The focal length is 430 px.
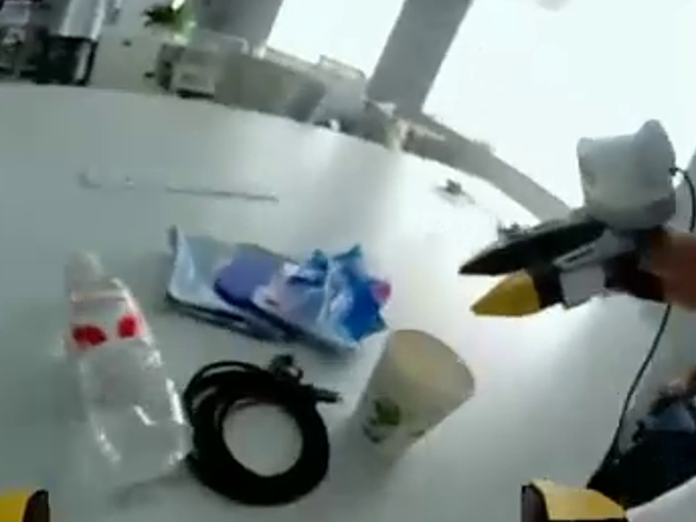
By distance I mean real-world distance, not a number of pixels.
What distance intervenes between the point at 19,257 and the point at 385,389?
332 millimetres

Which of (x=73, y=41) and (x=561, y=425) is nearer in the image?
(x=561, y=425)

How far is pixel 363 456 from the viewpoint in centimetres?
29.6

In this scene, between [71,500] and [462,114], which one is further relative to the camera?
[462,114]

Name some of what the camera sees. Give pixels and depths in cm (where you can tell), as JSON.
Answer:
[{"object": "paper cup", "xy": [409, 389], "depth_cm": 27.3}, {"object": "coiled black cable", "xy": [255, 429]}, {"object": "clear plastic bottle", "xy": [116, 385]}, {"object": "long pale strip", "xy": [181, 187], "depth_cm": 55.4}]

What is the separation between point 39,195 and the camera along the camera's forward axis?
1.294 ft

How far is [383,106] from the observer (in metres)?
2.357

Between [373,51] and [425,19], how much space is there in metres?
0.614

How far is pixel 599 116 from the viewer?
81.16 inches

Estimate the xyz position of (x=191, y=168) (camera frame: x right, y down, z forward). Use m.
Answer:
(-0.237, -0.147, 0.624)

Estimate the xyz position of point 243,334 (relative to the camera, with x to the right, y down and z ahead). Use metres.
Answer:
(-0.088, 0.063, 0.354)

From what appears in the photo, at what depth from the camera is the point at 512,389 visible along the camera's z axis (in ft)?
1.577

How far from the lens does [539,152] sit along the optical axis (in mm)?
2354

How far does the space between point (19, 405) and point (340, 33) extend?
3.947 meters

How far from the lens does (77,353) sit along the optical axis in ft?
0.677

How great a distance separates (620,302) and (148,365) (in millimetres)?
1621

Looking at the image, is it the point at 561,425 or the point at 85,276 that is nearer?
the point at 85,276

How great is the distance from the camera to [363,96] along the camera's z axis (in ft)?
8.358
